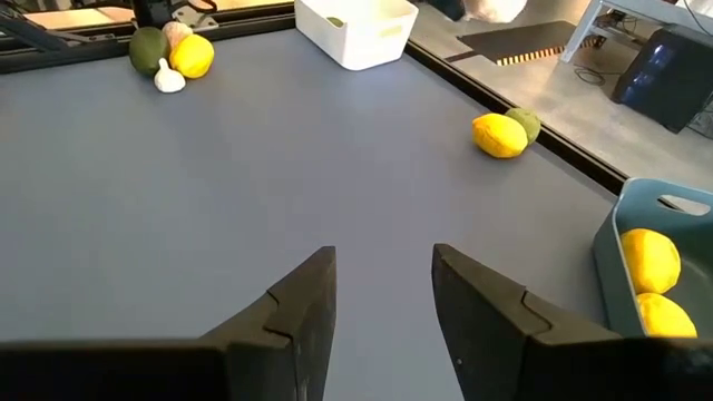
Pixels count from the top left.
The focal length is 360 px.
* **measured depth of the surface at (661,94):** 234 cm
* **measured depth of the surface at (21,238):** 32 cm
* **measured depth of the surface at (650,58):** 233 cm
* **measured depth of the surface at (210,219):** 36 cm
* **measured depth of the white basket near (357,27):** 54 cm
